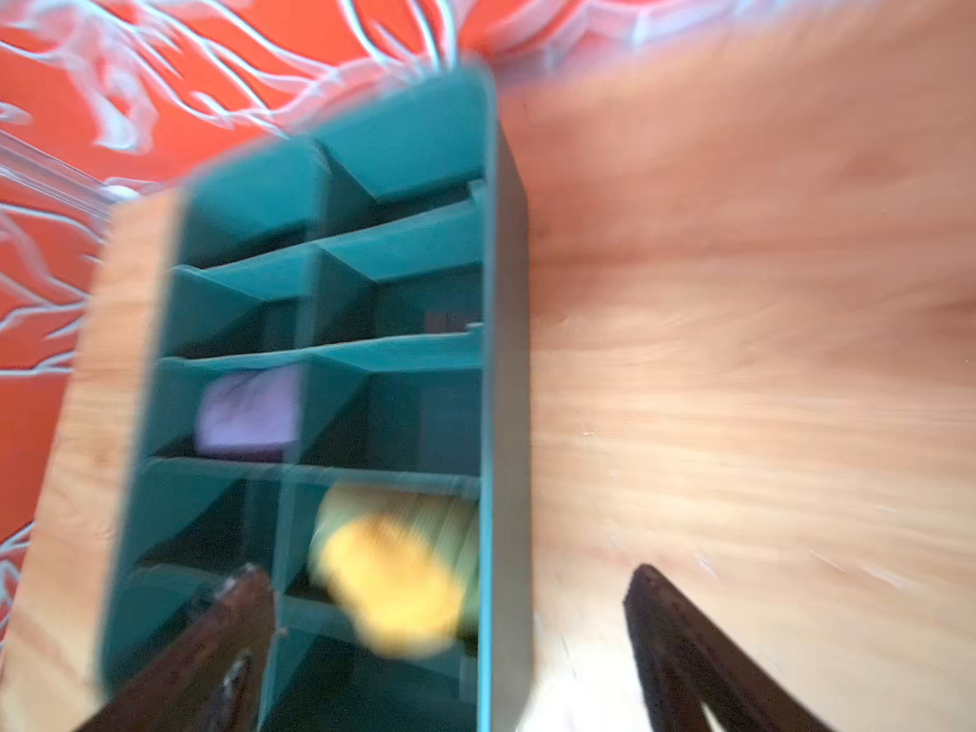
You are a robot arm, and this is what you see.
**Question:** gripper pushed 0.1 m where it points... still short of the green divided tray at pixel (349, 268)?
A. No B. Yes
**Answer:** B

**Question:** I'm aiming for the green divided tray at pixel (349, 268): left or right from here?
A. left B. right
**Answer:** A

